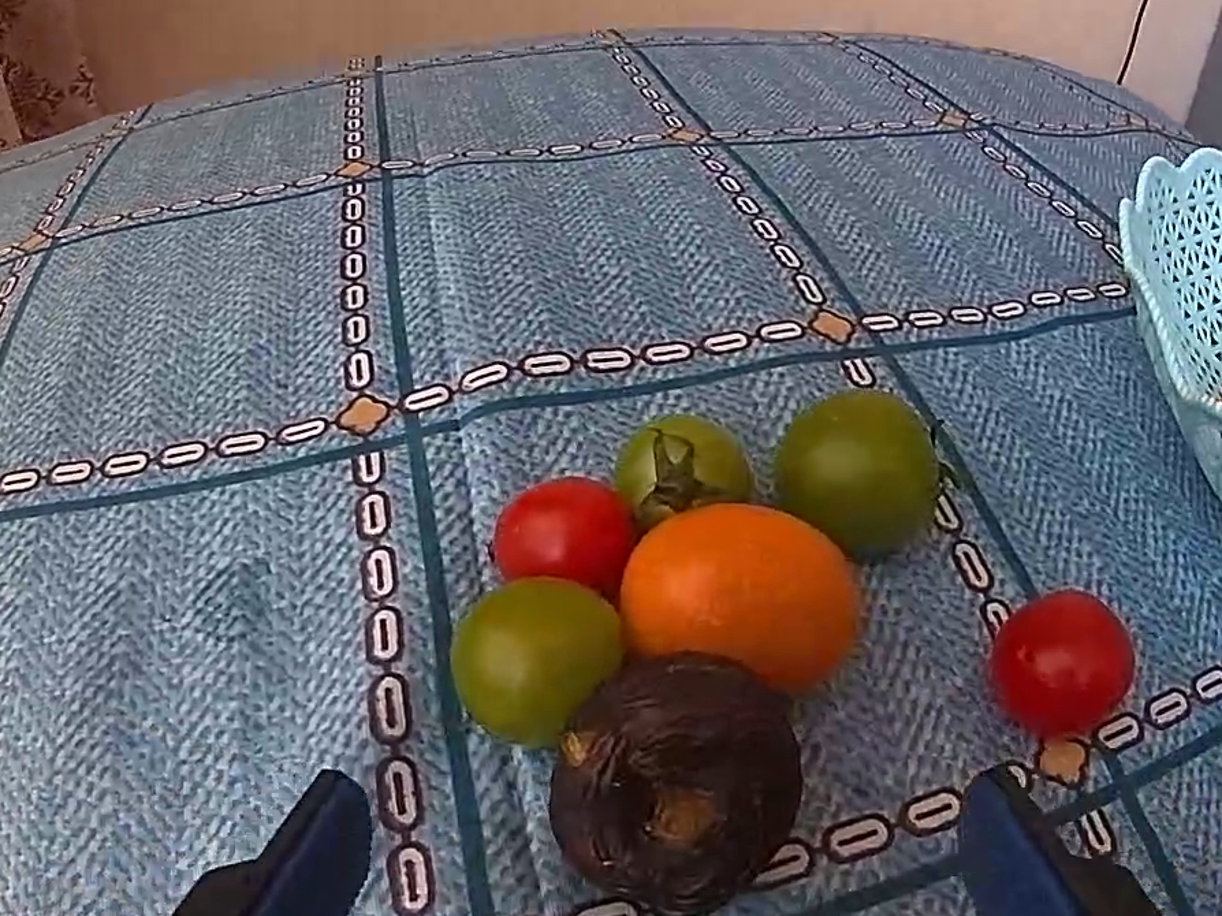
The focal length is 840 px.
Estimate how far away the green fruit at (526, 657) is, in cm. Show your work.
True size ≈ 2.9 cm
Opposite edges: (473, 716), (588, 589)
Apparent size = √((588 - 473)² + (716 - 589)²) = 171 px
Depth = focal length × true size / apparent size = 840 × 2.9 / 171 = 14.2 cm
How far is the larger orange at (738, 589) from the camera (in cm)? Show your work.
True size ≈ 4.1 cm
Opposite edges: (628, 563), (859, 619)
Apparent size = √((859 - 628)² + (619 - 563)²) = 238 px
Depth = focal length × true size / apparent size = 840 × 4.1 / 238 = 14.5 cm
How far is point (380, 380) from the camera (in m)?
0.201
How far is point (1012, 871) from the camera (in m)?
0.090
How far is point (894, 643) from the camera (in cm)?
16.6
